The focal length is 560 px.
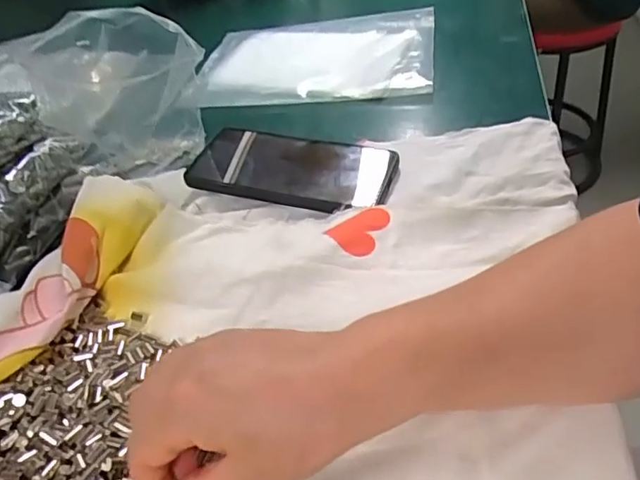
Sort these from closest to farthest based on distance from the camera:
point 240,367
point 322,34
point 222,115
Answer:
point 240,367
point 222,115
point 322,34

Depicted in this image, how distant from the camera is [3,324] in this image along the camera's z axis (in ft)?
1.11

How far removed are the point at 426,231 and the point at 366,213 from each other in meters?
0.04

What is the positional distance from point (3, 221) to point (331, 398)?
11.29 inches

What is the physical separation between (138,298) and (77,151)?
15.8 cm

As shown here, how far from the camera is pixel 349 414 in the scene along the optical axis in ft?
0.76

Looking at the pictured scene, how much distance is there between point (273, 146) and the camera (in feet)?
1.56

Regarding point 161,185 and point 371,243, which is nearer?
point 371,243

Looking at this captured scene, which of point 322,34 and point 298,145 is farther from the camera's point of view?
point 322,34

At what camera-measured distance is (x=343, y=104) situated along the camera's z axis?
55.2 cm

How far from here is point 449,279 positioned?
1.183ft

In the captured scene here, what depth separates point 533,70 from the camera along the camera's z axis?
0.53 m

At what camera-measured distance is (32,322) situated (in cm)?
34.5

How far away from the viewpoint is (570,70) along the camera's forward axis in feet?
4.54

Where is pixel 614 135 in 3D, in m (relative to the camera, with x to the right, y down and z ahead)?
(0.862, -0.306, 1.649)

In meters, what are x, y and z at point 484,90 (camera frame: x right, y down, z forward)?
(0.153, -0.139, 0.525)

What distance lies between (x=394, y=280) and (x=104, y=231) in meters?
0.20

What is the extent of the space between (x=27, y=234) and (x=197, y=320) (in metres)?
0.17

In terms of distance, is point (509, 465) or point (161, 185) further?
point (161, 185)

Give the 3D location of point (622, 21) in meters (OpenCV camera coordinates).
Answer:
(0.659, -0.477, 1.232)

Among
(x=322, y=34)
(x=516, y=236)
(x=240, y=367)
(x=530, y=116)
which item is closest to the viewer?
(x=240, y=367)

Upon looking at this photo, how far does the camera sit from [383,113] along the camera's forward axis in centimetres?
52.6

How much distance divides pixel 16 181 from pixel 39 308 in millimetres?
113
